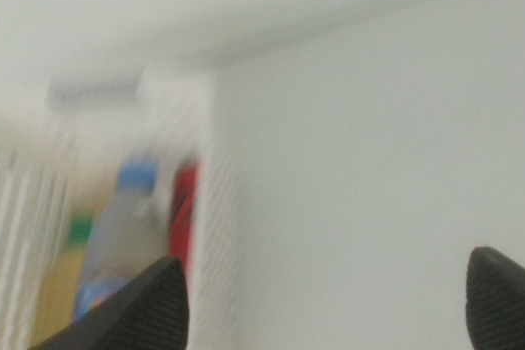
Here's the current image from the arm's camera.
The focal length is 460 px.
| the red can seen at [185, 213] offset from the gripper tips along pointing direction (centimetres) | 28 |
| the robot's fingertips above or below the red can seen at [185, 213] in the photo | below |
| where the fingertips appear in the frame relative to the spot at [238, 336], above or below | above |
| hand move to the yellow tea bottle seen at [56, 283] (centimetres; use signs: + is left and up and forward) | [22, -17, 24] |
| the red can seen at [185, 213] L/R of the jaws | left |
